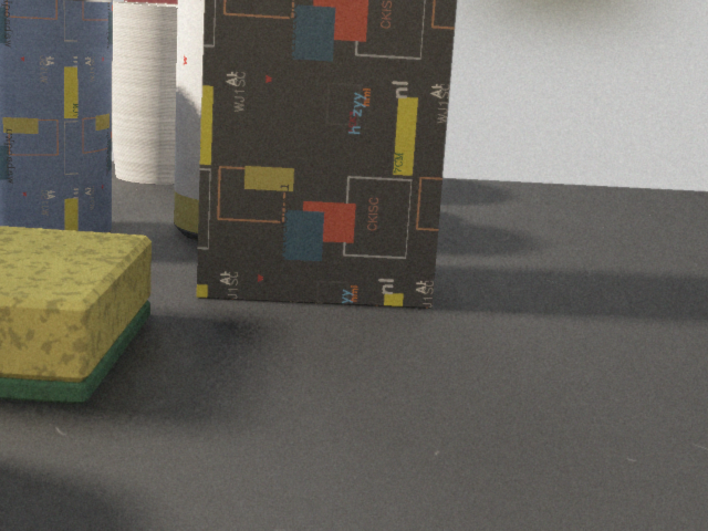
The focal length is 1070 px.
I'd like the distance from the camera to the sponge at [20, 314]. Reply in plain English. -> Around 290 mm.
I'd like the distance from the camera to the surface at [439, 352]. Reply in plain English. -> Around 360 mm.
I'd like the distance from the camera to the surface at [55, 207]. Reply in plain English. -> Around 447 mm.
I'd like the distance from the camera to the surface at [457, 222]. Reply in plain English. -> Around 573 mm.
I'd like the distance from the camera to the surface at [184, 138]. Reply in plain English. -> Around 485 mm.
